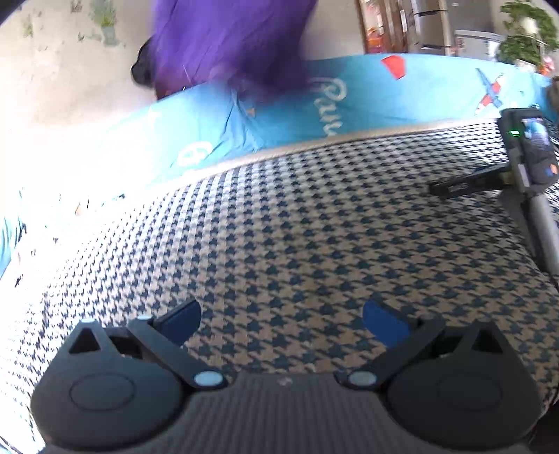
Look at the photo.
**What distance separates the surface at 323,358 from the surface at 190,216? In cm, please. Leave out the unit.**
29.3

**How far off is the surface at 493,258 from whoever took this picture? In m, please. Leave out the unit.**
0.210

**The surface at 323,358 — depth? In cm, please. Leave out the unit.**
19.3

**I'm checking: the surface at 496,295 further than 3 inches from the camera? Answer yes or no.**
Yes

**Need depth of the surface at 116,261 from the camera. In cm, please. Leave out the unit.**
35.0

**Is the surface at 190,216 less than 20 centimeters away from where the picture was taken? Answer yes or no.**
No

